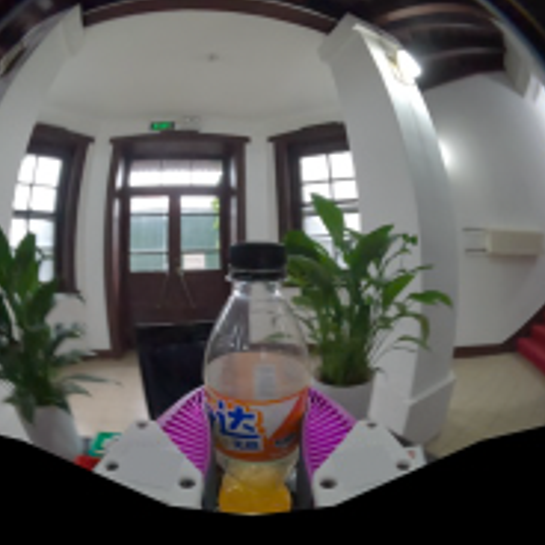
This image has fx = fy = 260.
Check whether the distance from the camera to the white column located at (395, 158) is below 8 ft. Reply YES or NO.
YES
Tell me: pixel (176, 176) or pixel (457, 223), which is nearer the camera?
pixel (457, 223)
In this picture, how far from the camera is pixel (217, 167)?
12.0 ft
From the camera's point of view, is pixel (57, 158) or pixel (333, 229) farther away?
pixel (57, 158)
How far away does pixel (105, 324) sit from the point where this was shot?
9.2 ft
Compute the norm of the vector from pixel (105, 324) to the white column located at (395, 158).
11.4 ft
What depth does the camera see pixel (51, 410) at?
1.0 ft
